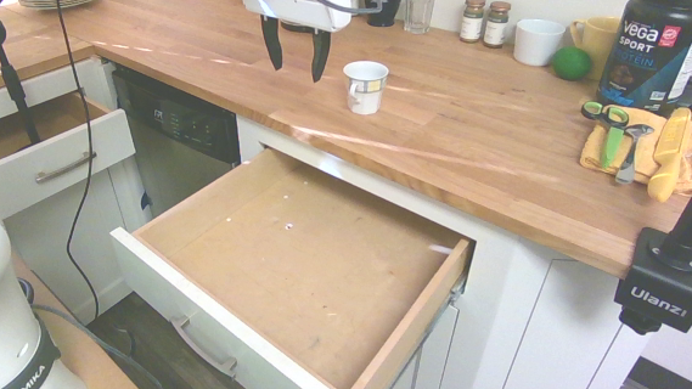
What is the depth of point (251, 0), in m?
0.773
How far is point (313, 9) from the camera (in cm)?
69.4
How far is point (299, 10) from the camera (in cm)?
71.2
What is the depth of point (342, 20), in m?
0.682
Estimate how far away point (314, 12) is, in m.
0.695
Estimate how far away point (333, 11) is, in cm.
66.7
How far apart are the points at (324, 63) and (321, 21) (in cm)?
8.7
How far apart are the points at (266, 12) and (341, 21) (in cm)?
14.3
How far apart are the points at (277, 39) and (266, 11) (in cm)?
5.5
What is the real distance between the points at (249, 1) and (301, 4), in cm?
11.3
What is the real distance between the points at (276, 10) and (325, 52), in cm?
10.1
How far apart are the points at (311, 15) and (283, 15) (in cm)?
5.8
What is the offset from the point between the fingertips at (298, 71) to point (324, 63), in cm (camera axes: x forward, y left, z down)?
-3.9, -4.1, -0.6
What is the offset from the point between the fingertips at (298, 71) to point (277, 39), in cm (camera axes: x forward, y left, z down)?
-0.4, 3.5, -5.2
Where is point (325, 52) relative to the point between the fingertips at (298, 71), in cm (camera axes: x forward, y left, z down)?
-5.1, -4.3, -2.2
